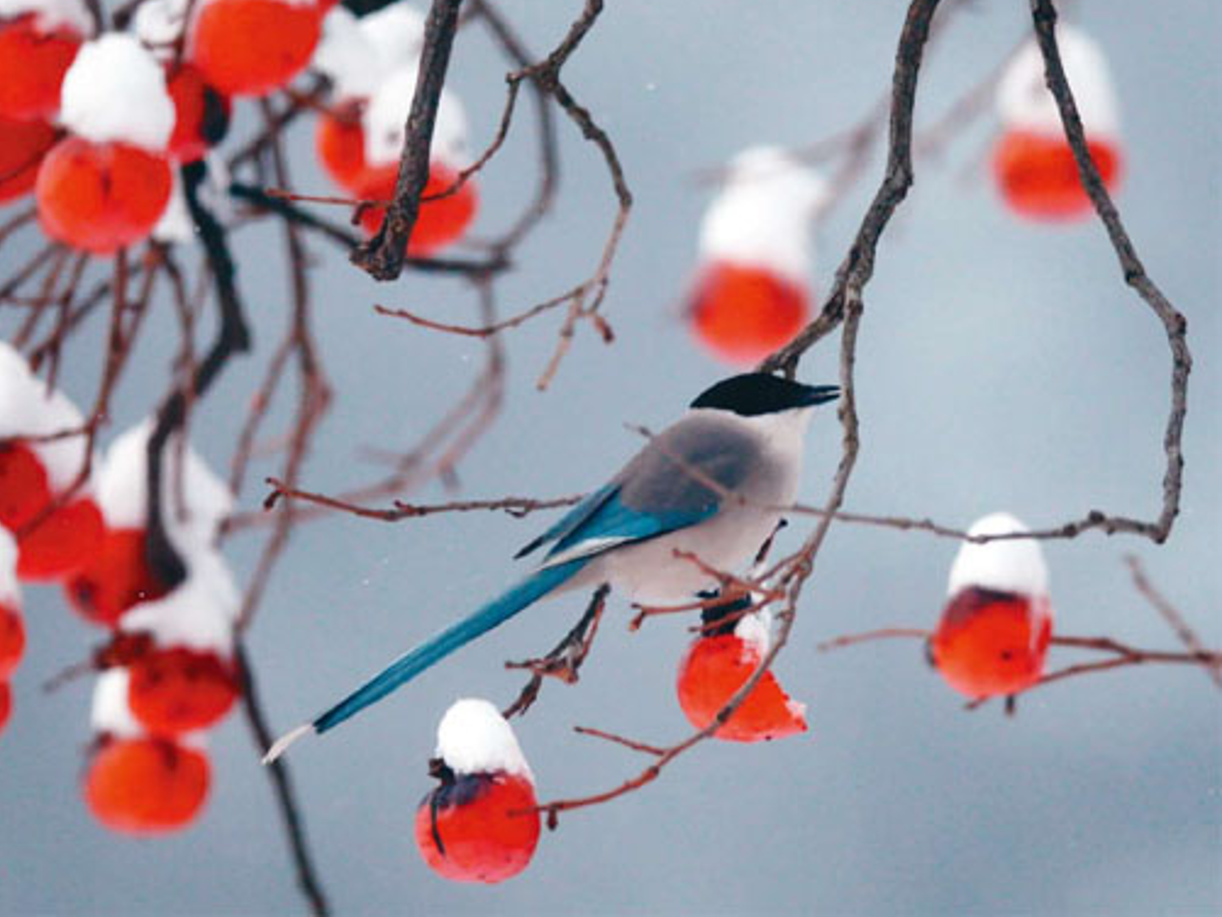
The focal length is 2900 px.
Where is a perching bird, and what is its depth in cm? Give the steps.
Pixel: (652, 520)
Edges: (267, 759), (837, 393)
Size in pixels = √((837 − 267)² + (759 − 393)²) = 677 px
True size ≈ 29.5 cm
Distance from the camera = focal length × true size / size in pixels = 2900 × 29.5 / 677 = 126.4 cm
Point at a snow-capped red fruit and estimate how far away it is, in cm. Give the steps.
Pixel: (1047, 174)
Edges: (993, 167), (1115, 184)
Size in pixels = √((1115 − 993)² + (184 − 167)²) = 123 px
True size ≈ 7.2 cm
Distance from the camera = focal length × true size / size in pixels = 2900 × 7.2 / 123 = 169.8 cm
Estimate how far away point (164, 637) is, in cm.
152.6
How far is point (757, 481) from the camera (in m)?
1.286
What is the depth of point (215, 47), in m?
1.425
